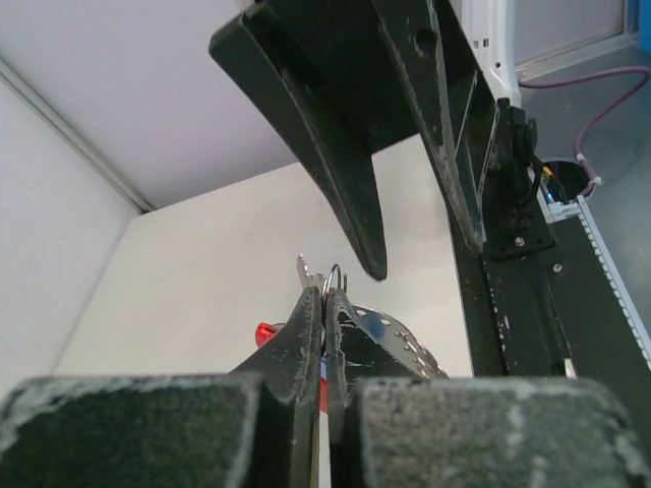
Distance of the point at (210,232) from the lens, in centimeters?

83.4 cm.

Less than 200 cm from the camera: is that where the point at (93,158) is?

Yes.

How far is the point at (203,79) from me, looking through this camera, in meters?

0.808 m.

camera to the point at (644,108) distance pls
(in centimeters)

57.1 cm.

